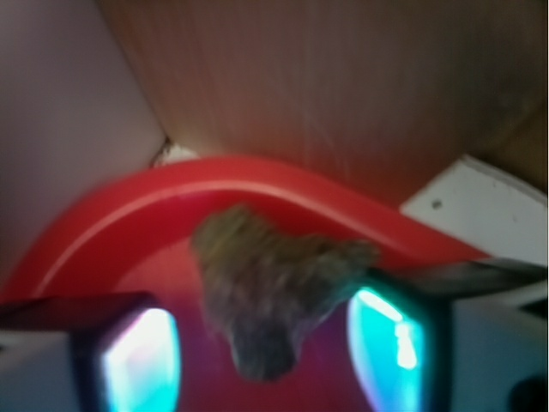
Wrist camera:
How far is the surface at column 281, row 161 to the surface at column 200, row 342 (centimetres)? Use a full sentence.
The surface at column 281, row 161 and the surface at column 200, row 342 sit about 5.2cm from each other.

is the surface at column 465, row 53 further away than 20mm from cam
yep

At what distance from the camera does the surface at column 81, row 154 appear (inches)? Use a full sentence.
The distance between the lens and the surface at column 81, row 154 is 2.8in.

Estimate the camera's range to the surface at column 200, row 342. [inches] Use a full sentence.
The surface at column 200, row 342 sits 2.9in from the camera.

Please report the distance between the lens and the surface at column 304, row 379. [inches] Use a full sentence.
The range from the camera to the surface at column 304, row 379 is 2.7in.

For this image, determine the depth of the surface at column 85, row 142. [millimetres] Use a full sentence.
From where the picture was taken, the surface at column 85, row 142 is about 71mm away.

